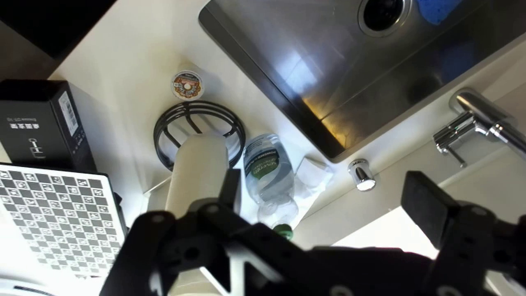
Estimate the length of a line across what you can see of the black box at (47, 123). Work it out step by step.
Real size ≈ 13.0 cm
Endpoints: (47, 166), (49, 80)
Size in pixels = √((49 - 47)² + (166 - 80)²) = 86 px
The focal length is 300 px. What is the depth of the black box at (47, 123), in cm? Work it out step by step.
Depth = focal length × real size / size in pixels = 300 × 13.0 / 86 = 45.3 cm
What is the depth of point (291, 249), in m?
0.087
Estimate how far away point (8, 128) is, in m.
0.421
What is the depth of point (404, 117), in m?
0.624
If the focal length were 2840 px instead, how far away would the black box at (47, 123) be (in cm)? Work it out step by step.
Depth = focal length × real size / size in pixels = 2840 × 13.0 / 86 = 429.3 cm
